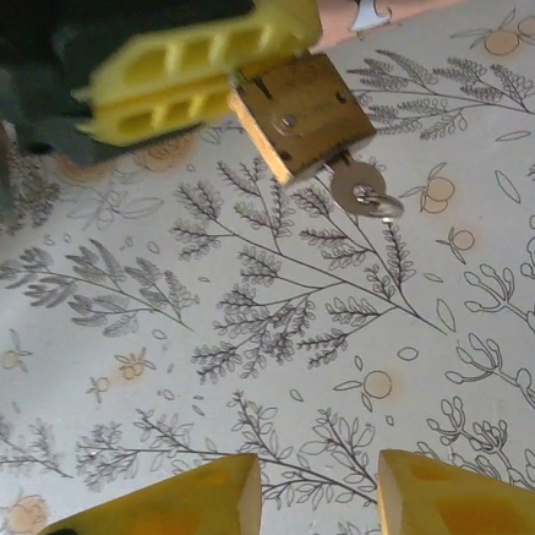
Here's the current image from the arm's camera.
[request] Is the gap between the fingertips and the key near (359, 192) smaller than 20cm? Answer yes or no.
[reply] Yes
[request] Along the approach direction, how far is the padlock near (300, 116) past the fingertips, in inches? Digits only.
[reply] 2
